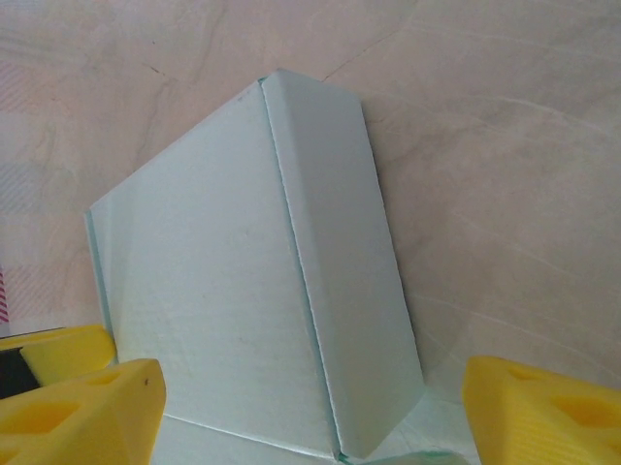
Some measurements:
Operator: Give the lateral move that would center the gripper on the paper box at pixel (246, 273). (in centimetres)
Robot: Left by 1.9 centimetres.
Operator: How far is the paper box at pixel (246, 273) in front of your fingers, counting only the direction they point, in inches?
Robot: 1.1 inches.
